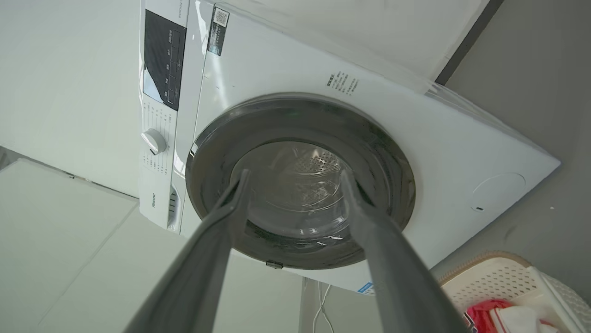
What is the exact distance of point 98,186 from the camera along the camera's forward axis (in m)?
1.49

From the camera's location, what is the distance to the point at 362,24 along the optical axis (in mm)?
839

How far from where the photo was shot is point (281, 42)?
0.35 metres

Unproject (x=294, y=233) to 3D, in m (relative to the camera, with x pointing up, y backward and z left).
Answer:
(-0.194, -0.635, -0.003)

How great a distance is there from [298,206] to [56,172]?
179.3cm

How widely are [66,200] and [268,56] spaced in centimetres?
169.7

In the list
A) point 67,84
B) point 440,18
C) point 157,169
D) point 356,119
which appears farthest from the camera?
point 67,84

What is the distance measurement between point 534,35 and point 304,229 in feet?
2.77

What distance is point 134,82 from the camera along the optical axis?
104.3cm

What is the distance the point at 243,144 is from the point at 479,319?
58.8 centimetres

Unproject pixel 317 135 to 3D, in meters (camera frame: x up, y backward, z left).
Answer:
(0.051, -0.409, -0.044)

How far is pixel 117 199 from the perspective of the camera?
147.4 cm

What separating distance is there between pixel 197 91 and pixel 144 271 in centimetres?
119.7

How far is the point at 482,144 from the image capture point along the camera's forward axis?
16.36 inches

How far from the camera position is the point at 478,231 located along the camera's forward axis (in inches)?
21.43

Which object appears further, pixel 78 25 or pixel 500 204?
pixel 78 25

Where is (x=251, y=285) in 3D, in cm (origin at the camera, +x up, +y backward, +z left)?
(-72.9, -136.3, 25.0)

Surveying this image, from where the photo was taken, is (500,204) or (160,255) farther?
(160,255)

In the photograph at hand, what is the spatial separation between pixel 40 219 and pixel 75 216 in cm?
15.8

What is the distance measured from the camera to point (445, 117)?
1.291ft

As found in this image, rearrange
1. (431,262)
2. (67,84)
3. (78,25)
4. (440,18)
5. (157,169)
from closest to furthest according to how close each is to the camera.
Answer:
(157,169), (431,262), (440,18), (78,25), (67,84)

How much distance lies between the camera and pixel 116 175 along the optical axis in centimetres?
144.7

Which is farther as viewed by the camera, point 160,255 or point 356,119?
point 160,255
